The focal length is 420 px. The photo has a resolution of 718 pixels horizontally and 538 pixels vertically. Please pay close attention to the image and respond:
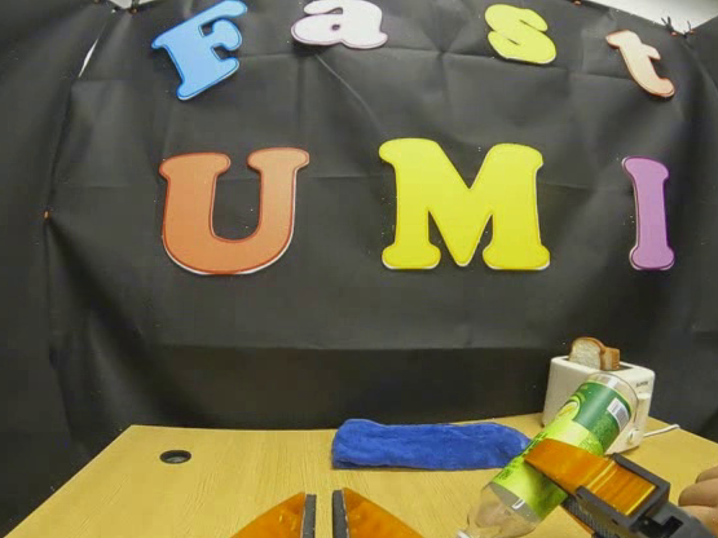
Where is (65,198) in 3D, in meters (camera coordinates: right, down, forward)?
(-0.612, -0.198, 0.711)

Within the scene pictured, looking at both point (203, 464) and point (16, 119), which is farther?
point (16, 119)

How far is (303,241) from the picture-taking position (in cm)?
74.9

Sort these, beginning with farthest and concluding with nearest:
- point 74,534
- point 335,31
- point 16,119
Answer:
1. point 335,31
2. point 16,119
3. point 74,534

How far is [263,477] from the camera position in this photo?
1.625 feet

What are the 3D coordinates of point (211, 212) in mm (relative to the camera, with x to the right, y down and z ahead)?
(-279, -130, 756)

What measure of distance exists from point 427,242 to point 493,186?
0.19m

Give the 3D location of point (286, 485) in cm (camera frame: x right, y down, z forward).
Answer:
(-9.3, 32.9, 47.9)

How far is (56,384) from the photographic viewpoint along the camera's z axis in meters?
0.64

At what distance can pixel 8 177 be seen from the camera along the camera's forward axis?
59.3 centimetres

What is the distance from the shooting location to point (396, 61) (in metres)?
0.82

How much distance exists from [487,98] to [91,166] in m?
0.87

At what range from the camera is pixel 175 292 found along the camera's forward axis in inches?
28.25

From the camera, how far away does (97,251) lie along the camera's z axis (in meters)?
0.71

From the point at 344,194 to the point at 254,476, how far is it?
22.54 inches

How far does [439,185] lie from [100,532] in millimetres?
814

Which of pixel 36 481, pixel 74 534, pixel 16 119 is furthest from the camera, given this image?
pixel 16 119

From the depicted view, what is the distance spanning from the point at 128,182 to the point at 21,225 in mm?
250

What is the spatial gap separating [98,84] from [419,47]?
77.1 cm

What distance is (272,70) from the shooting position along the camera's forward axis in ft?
2.71

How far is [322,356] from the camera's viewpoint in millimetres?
704

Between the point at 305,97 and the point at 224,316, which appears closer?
the point at 224,316

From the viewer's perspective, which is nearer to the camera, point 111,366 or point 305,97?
point 111,366
